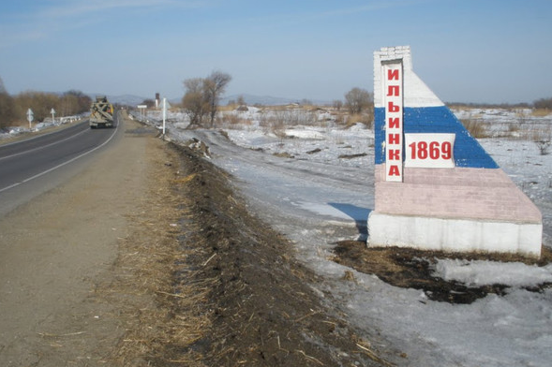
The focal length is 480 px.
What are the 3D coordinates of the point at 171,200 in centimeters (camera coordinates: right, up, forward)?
(-225, -37, 1031)

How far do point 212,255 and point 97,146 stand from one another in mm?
23733

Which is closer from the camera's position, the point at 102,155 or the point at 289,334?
the point at 289,334

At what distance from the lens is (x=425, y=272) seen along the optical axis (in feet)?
21.8

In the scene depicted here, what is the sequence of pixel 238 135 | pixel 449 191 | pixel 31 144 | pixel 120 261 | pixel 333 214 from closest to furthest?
pixel 120 261
pixel 449 191
pixel 333 214
pixel 31 144
pixel 238 135

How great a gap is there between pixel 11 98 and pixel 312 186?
52242 mm

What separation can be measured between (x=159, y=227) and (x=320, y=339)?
453 cm

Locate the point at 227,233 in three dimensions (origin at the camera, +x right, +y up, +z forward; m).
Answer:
(-0.74, -0.76, 7.20)

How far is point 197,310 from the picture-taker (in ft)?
15.4

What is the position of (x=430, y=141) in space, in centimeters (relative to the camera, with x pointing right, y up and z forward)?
(241, 65, 743)

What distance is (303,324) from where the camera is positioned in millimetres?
4356

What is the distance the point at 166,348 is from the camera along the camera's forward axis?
3.94 metres

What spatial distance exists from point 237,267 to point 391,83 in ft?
12.9

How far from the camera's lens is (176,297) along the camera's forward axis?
16.7ft

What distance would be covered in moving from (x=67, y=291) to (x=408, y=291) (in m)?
3.98

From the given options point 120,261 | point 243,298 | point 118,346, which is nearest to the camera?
point 118,346

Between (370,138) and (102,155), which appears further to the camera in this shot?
(370,138)

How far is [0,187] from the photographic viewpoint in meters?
12.5

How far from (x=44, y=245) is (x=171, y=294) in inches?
112

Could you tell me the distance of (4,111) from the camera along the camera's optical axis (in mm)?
51776

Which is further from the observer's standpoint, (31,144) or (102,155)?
(31,144)

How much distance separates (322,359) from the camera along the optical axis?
366 centimetres

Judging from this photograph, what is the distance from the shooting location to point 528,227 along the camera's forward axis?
6988 mm
